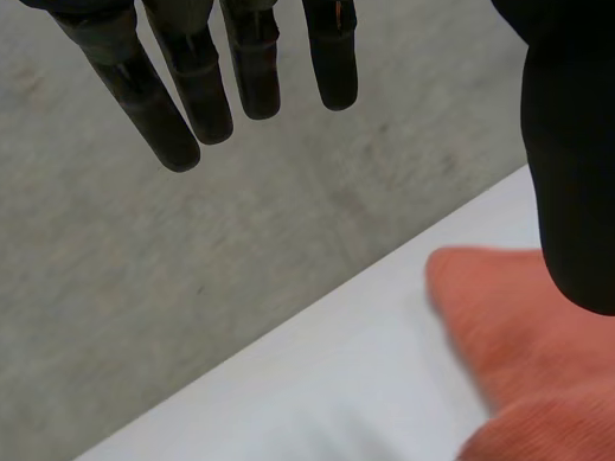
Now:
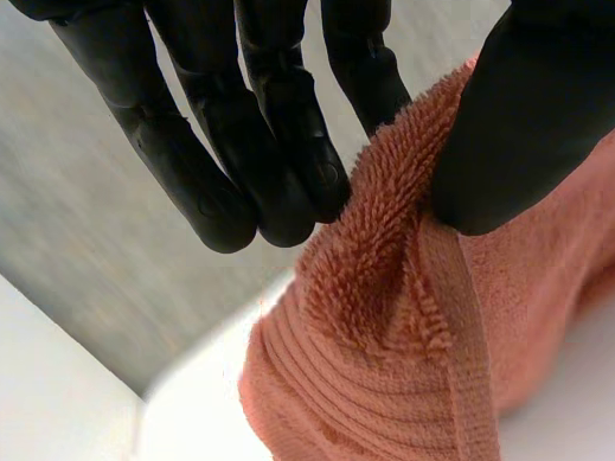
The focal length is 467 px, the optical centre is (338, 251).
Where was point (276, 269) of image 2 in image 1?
[187, 369]
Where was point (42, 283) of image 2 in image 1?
out of view
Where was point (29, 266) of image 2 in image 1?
out of view
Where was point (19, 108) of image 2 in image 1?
out of view
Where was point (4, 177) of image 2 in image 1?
out of view
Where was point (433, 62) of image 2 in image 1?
[387, 154]
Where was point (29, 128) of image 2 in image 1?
out of view
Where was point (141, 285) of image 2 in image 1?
[9, 375]
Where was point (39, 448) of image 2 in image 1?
out of view
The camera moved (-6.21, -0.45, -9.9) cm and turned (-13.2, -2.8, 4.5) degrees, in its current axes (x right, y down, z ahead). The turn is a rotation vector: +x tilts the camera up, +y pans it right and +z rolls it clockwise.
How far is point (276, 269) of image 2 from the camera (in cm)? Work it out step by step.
In image 1: (187, 369)
Lens distortion: small
Corrected for the turn = (187, 369) rotated by (13.2, 2.8, -4.5) degrees = (221, 268)
Disparity in x = 221 - 276 = -55 px
Pixels from centre = 221 - 338 = -117 px
Depth = (focal length * move right - pixels from centre * move ahead) / disparity = (467 * (-6.21) - (-117) * (-9.9)) / (-55) = (-2900.07 - 1158.3) / (-55) = -4058.37 / (-55) = 73.8 cm
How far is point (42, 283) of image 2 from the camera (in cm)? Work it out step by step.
In image 1: out of view, so can't triangulate
Depth: about 64.2 cm
